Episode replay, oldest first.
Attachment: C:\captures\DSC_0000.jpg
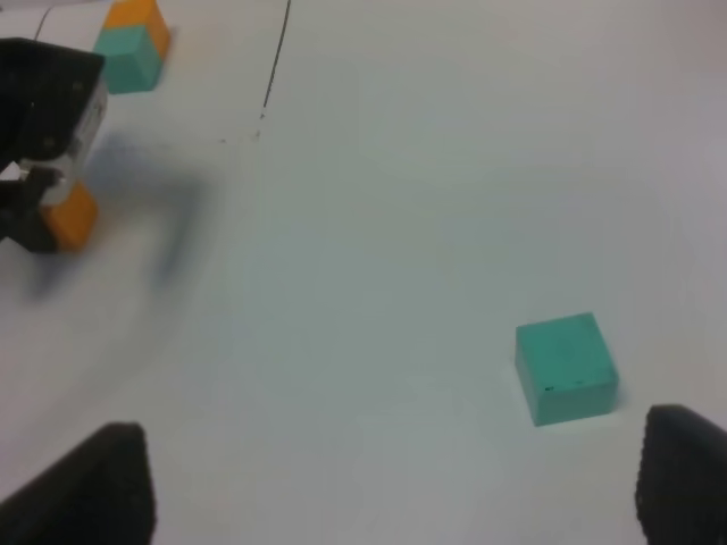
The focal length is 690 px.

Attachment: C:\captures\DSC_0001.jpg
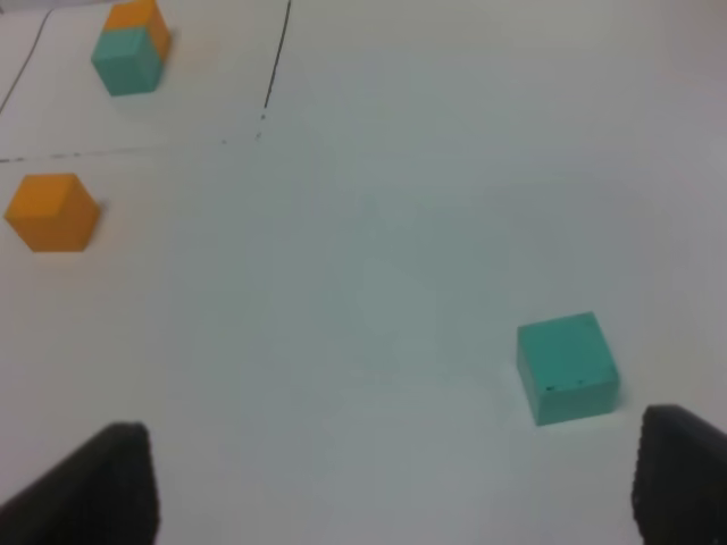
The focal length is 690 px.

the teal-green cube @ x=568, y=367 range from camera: 350 mm
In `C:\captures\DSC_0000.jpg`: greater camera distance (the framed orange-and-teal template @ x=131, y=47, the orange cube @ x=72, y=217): the framed orange-and-teal template
